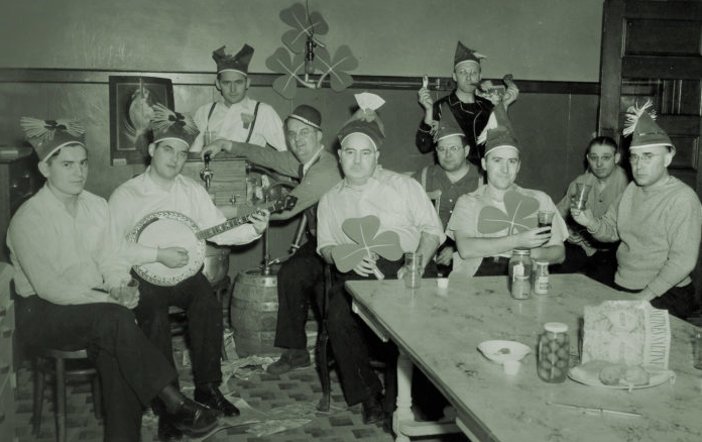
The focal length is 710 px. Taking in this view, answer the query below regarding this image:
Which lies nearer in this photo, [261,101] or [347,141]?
[347,141]

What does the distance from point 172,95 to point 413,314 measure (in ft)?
12.0

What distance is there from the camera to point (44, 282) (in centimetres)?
324

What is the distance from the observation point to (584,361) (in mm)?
2119

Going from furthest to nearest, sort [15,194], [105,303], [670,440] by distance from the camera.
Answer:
[15,194] → [105,303] → [670,440]

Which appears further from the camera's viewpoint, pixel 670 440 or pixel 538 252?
pixel 538 252

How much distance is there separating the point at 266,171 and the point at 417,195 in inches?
69.8

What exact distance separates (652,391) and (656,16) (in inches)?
184

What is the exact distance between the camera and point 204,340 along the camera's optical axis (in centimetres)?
385

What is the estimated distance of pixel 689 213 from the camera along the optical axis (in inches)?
139

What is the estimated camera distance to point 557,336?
205cm

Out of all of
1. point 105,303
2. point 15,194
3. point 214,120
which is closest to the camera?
point 105,303

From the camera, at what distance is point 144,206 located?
152 inches

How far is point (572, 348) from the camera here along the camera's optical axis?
2.31m

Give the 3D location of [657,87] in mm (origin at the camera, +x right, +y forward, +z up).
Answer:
(2543, 5895, 1110)

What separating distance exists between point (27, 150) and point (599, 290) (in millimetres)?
3145

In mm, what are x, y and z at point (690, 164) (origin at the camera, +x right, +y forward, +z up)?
(2769, 5789, 457)

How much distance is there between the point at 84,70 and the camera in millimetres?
5610

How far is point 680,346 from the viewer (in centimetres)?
230

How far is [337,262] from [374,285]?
543mm

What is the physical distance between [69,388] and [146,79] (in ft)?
8.03

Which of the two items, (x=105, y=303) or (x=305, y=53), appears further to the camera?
(x=305, y=53)

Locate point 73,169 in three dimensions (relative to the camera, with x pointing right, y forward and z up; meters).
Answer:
(-1.34, 3.42, 0.25)
